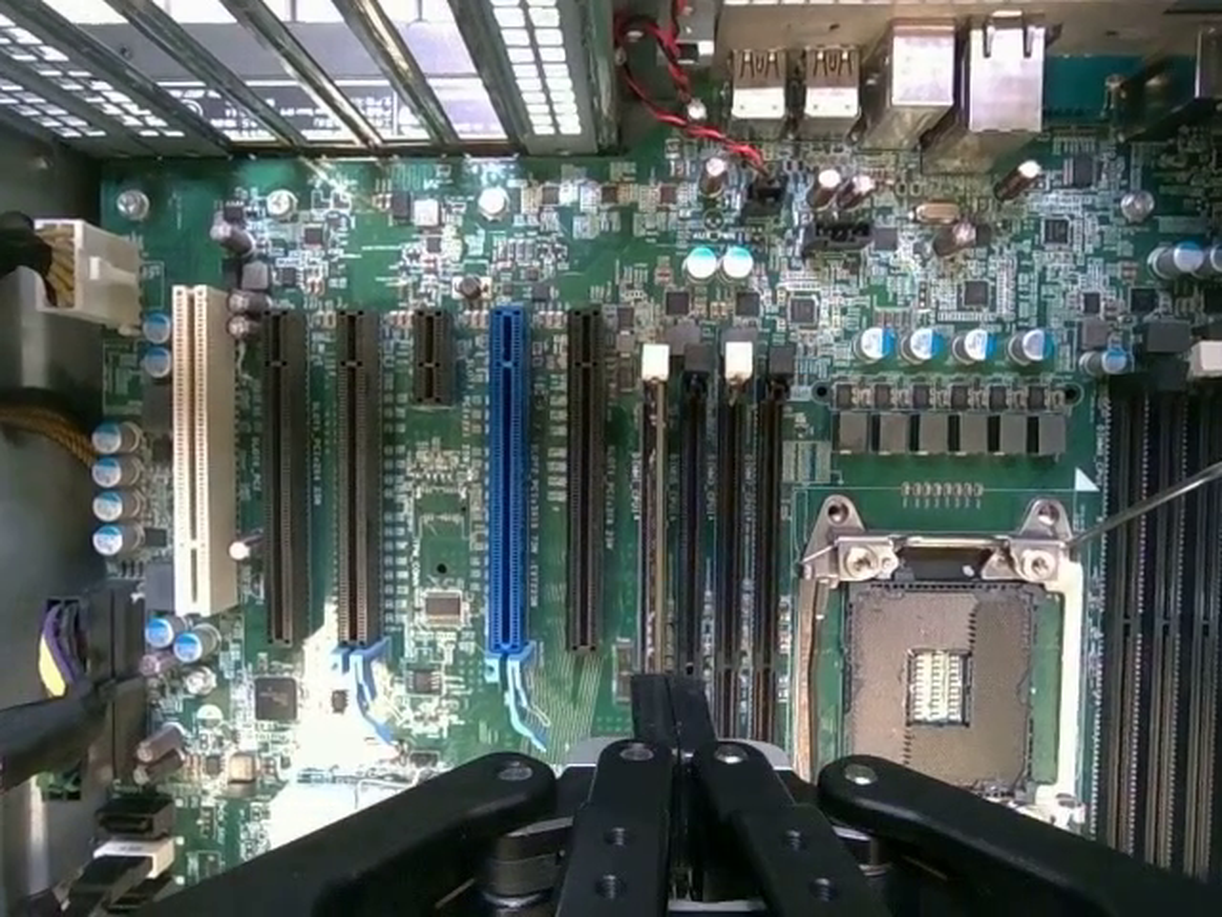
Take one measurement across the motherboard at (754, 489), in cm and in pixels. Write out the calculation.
Actual span ≈ 26.9 cm
Endpoints: (105, 526), (1106, 470)
Apparent span = √((1106 − 105)² + (526 − 470)²) = 1003 px
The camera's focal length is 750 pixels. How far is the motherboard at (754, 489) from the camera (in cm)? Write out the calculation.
Depth = focal length × actual span / apparent span = 750 × 26.9 / 1003 = 20.1 cm
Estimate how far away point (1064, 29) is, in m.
0.171
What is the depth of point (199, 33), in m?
0.143
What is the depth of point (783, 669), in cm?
20.3
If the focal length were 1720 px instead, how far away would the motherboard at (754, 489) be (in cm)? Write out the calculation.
Depth = focal length × actual span / apparent span = 1720 × 26.9 / 1003 = 46.1 cm
